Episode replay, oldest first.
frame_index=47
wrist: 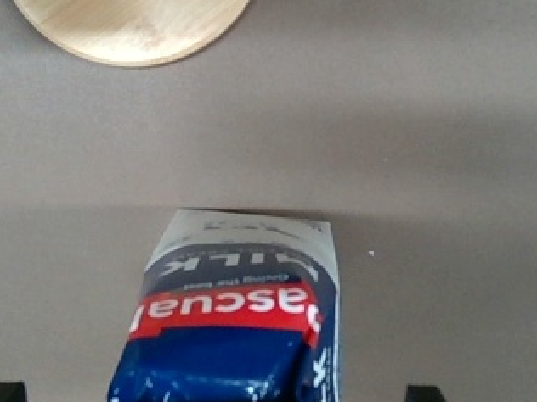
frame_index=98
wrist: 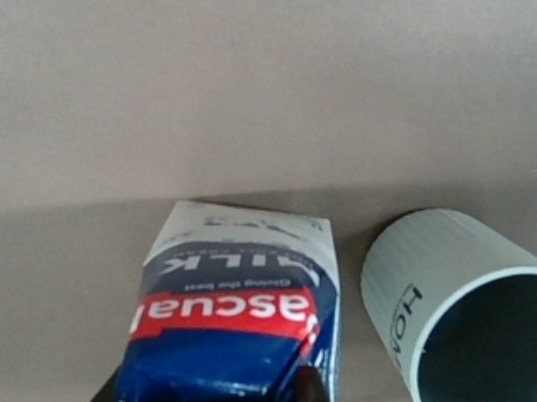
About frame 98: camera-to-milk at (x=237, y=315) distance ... 17.2 centimeters
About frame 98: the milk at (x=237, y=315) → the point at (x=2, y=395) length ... 23.3 centimeters
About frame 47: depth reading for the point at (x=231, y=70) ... 30.8 centimeters
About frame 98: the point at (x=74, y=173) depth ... 32.2 centimeters
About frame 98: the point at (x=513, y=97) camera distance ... 33.5 centimeters
